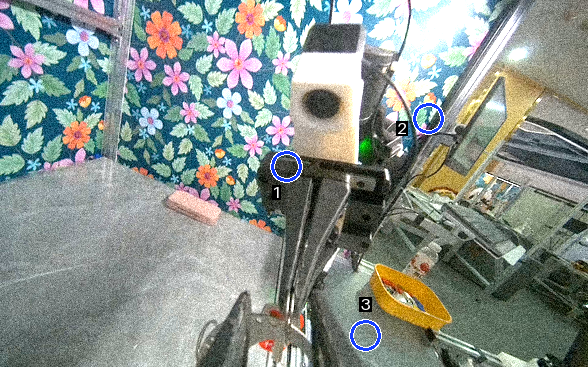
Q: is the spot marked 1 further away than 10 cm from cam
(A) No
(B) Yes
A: B
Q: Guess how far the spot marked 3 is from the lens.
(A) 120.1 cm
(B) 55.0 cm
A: B
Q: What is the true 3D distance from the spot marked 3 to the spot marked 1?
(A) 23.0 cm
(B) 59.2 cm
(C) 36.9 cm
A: B
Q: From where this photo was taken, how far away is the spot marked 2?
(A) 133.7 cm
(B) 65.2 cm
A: B
